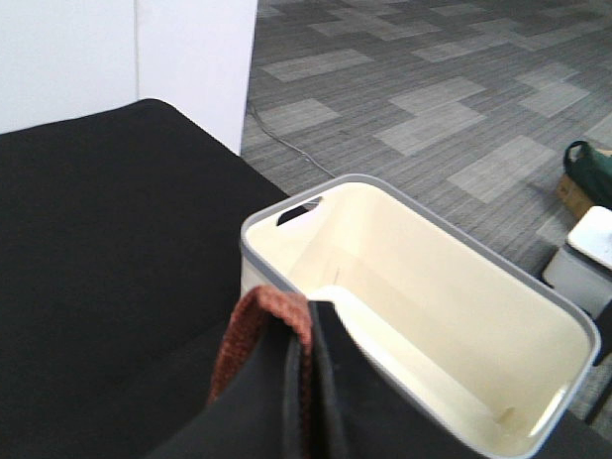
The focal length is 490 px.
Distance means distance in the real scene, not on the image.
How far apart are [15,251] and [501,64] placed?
3.98 meters

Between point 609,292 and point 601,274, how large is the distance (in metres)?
0.07

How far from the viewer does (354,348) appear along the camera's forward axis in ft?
0.31

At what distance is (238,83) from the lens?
1397mm

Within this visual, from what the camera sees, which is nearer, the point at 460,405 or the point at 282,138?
the point at 460,405

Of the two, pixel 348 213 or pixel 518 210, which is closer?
pixel 348 213

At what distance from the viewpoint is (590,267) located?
1766 mm

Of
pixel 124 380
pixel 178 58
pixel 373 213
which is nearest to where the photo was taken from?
pixel 124 380

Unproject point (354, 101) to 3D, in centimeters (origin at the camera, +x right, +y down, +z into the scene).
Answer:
(29.2, -77.8, 294.9)

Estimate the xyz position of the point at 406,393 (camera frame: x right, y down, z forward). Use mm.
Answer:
(86, 139, 428)

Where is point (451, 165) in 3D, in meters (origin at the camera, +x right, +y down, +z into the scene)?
(0.758, -0.337, 2.555)

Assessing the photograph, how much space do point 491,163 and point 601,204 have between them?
1.967 feet

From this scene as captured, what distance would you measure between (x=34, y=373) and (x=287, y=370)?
2.008ft

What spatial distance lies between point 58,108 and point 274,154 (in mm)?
1396

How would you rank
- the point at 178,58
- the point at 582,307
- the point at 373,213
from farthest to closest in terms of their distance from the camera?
the point at 582,307 > the point at 178,58 > the point at 373,213

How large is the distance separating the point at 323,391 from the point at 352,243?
657 millimetres

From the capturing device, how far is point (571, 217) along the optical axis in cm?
235.0

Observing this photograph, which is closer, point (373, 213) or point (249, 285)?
point (249, 285)

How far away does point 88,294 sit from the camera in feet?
2.26

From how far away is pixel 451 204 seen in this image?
7.442 ft

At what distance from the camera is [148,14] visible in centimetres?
104.9

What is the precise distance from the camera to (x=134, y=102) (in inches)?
44.93

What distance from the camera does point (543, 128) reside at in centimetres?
309.2
